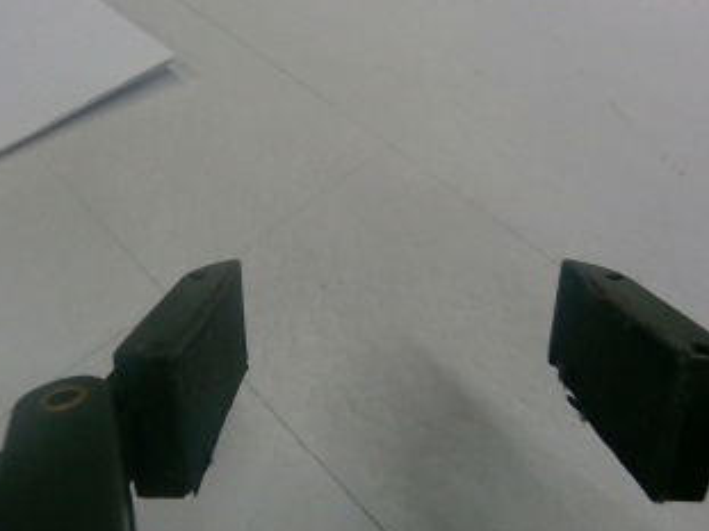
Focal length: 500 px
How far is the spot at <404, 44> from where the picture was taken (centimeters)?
21.4 cm

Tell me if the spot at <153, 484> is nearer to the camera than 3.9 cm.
No

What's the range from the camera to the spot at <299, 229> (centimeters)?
15.6 cm

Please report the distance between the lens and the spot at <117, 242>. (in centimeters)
14.7 cm

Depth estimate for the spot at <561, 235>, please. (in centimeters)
16.3 cm

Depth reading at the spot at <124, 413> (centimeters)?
6.6 cm

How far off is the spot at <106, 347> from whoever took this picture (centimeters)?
12.9 cm

